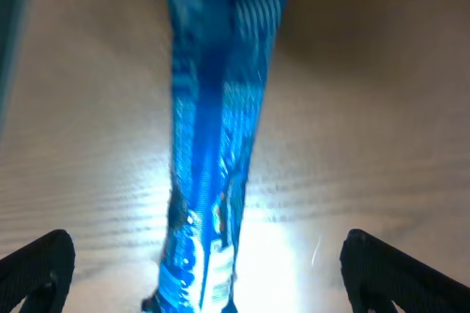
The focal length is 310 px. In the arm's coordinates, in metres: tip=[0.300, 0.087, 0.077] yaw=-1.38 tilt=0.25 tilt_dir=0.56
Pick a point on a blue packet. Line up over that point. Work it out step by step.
Blue packet: pixel (226, 18)
Where the gripper would land: (212, 198)
Error right in the image ≈ 0.004 m
Error up in the image ≈ 0.080 m
Image right, in the arm's axes = (cos(yaw), sin(yaw)) = (cos(-1.38), sin(-1.38)) = (0.190, -0.982)
Image up, in the arm's axes = (-sin(yaw), cos(yaw)) = (0.982, 0.190)
Move = error right × image right + error up × image up = 0.004 × (0.190, -0.982) + 0.080 × (0.982, 0.190) = (0.079, 0.011) m
Target = tip + move = (0.300, 0.087) + (0.079, 0.011) = (0.379, 0.098) m
Distance to move = √(0.079² + 0.011²) = 0.080 m
Lined up before moving (within 0.02 m)? 0.080 ≥ 0.02, so no
